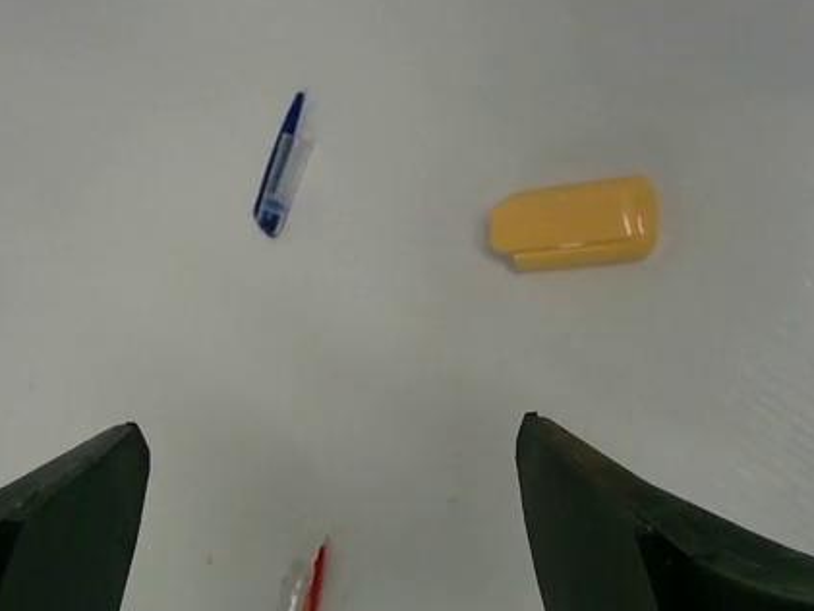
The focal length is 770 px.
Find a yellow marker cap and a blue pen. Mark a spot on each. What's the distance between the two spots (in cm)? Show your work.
Yellow marker cap: pixel (596, 221), depth ≈ 20.7 cm
Blue pen: pixel (283, 173), depth ≈ 26.9 cm
Difference in the image plane ≈ 9.5 cm
Depth difference = 26.9 - 20.7 = 6.2 cm
Straight-line distance = sqrt(difference in the image plane^2 + depth difference^2) = sqrt(9.5^2 + 6.2^2) = 11.3 cm
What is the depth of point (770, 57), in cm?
20.0
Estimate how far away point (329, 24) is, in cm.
26.0
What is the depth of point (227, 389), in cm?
28.0
